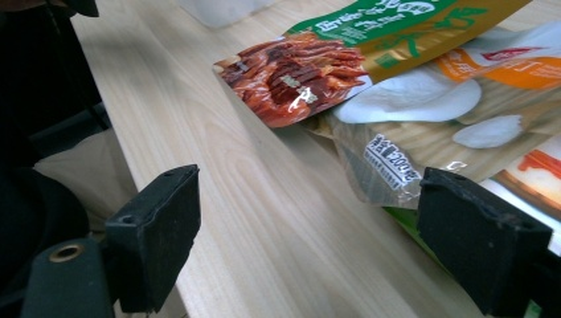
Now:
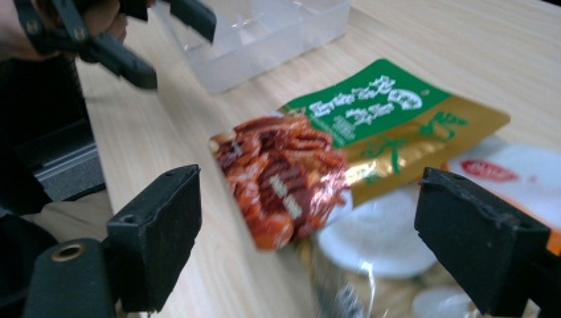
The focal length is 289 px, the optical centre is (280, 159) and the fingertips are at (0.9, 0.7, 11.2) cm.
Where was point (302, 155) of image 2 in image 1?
[312, 58]
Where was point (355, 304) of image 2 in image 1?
[387, 148]
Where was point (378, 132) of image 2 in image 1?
[391, 32]
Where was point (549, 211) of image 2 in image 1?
out of view
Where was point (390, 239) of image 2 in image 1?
[418, 99]
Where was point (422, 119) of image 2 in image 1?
[437, 18]
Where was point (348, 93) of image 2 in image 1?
[355, 12]
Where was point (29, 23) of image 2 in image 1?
out of view
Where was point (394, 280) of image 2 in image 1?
[429, 123]
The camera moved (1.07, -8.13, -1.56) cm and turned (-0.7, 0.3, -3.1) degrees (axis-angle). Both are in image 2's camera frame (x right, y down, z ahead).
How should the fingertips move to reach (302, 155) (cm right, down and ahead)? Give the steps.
Same point in image 1: (312, 58)
Lens distortion: small
Corrected for the turn = (312, 58) rotated by (0.7, -0.3, 3.1) degrees = (316, 56)
Disparity in y = 56 - 155 = -99 px
Pixels from centre = 56 - 159 = -103 px
Depth = (focal length * move down - pixels from centre * move ahead) / disparity = (289 * (-8.13) - (-103) * (-1.56)) / (-99) = (-2349.57 - 160.68) / (-99) = -2510.25 / (-99) = 25.4 cm
Right of the camera = (x - centre x) * depth / focal length = (302 - 280) * 25.4 / 289 = 1.9 cm
Down from the camera = (y - centre y) * depth / focal length = (155 - 159) * 25.4 / 289 = -0.4 cm
From the fingertips = (right, down, depth) - fingertips = (1.9, -0.4, 25.4) - (0.9, 0.7, 11.2) = (1.0, -1.1, 14.2) cm
Between the fingers? no
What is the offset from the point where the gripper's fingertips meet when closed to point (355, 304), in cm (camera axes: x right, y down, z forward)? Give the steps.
Same point in image 1: (387, 148)
Lens distortion: small
Corrected for the turn = (387, 148) rotated by (0.7, -0.3, 3.1) degrees = (386, 150)
Disparity in y = 150 - 304 = -154 px
Pixels from centre = 150 - 159 = -9 px
Depth = (focal length * move down - pixels from centre * move ahead) / disparity = (289 * (-8.13) - (-9) * (-1.56)) / (-154) = (-2349.57 - 14.04) / (-154) = -2363.61 / (-154) = 15.3 cm
Right of the camera = (x - centre x) * depth / focal length = (355 - 280) * 15.3 / 289 = 4.0 cm
Down from the camera = (y - centre y) * depth / focal length = (304 - 159) * 15.3 / 289 = 7.7 cm
From the fingertips = (right, down, depth) - fingertips = (4.0, 7.7, 15.3) - (0.9, 0.7, 11.2) = (3.1, 7.0, 4.1) cm
Between the fingers? no
